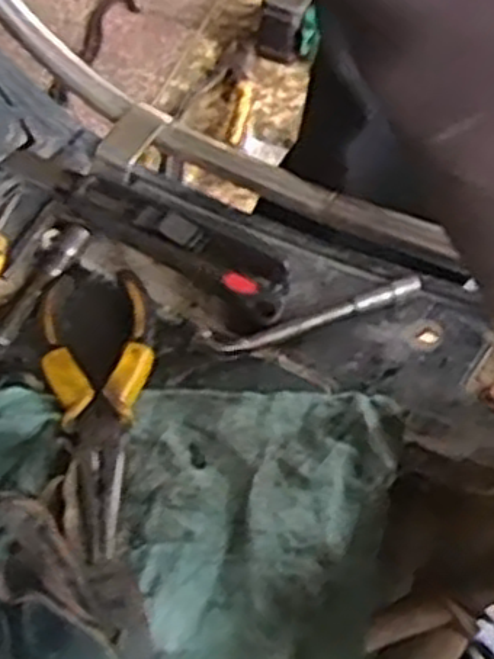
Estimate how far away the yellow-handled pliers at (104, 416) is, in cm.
41.0
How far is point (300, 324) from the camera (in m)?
0.441
